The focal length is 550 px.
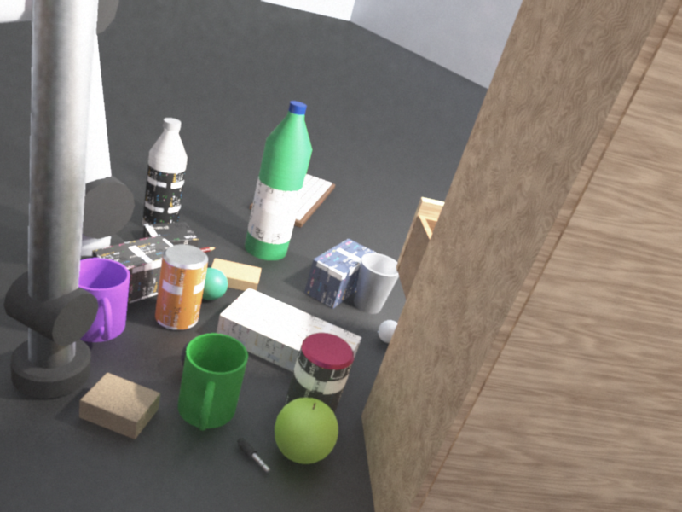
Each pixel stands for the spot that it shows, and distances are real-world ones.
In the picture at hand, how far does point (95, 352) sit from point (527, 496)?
0.586 m

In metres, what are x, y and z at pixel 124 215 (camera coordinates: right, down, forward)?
(-0.354, -0.066, 0.895)

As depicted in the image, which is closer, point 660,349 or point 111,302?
point 660,349

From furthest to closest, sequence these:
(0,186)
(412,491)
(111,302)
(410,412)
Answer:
1. (0,186)
2. (111,302)
3. (410,412)
4. (412,491)

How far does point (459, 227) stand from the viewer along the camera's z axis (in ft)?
1.894

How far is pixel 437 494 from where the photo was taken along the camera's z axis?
0.551 meters

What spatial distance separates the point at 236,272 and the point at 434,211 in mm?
391

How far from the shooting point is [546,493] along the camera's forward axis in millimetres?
564

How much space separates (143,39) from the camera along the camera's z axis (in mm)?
2474

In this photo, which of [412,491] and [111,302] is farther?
[111,302]

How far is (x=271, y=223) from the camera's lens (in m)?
1.066

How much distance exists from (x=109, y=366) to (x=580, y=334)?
606 mm

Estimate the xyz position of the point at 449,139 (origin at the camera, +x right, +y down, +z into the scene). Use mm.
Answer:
(471, -504, 2370)

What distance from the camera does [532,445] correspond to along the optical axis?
20.64 inches

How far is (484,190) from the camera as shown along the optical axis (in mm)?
535

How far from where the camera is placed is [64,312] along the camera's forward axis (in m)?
0.631

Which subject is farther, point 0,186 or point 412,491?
point 0,186

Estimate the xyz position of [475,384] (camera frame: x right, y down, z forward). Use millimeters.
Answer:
(119, 113, 483)

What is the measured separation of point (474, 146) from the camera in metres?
0.581

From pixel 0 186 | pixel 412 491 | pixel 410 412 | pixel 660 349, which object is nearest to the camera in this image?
pixel 660 349

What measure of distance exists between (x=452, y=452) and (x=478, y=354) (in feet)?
0.357

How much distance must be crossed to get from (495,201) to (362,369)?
0.464 meters

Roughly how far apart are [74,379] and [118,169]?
28.31 inches
